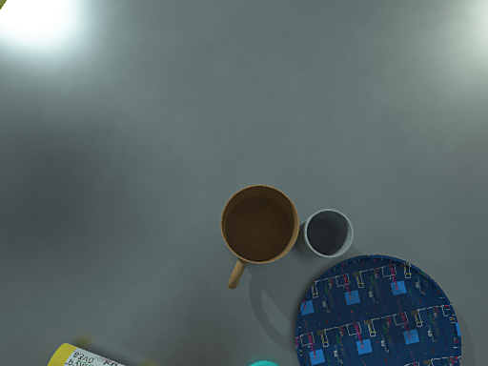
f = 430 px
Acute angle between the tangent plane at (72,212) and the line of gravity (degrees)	90 degrees
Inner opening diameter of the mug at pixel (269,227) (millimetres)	77 millimetres
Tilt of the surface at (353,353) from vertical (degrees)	90 degrees
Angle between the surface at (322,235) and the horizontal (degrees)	0 degrees
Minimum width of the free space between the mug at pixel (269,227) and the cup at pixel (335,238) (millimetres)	6 millimetres
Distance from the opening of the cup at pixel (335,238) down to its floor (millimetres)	72 millimetres
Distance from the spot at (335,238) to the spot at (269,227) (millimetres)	78 millimetres
